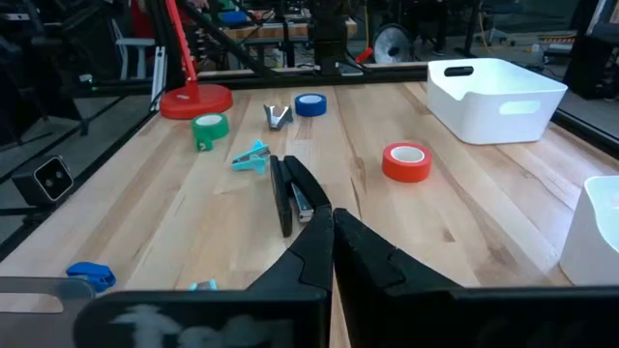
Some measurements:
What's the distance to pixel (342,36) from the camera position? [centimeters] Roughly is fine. Depth: 70cm.
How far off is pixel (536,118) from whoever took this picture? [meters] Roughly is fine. About 0.45m from the camera.
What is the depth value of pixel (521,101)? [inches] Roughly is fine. Roughly 17in.
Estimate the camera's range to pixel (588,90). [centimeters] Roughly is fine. Around 291cm.
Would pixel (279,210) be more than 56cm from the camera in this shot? No.
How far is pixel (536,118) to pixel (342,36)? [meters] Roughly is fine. Straight line: 0.42m.
